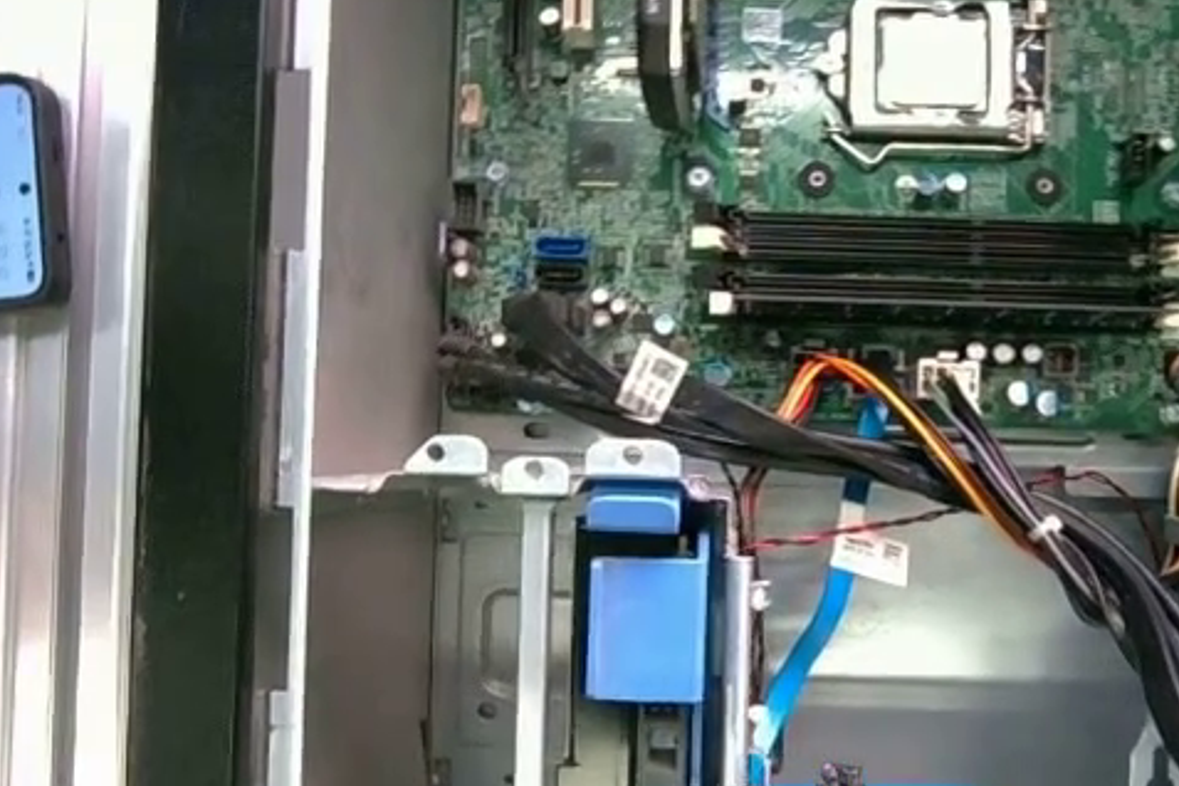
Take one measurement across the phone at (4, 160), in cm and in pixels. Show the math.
Physical size: about 7.9 cm
Edges: (4, 75), (4, 310)
Size in the image = 310 - 75 = 235 px
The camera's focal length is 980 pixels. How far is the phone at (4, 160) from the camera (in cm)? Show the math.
Distance = focal length * physical size / size in the image = 980 * 7.9 / 235 = 32.9 cm
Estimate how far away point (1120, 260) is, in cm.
31.1
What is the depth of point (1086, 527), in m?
0.265
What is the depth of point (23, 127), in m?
0.325
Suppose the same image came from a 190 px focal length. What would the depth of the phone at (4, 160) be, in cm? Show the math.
Distance = focal length * physical size / size in the image = 190 * 7.9 / 235 = 6.4 cm
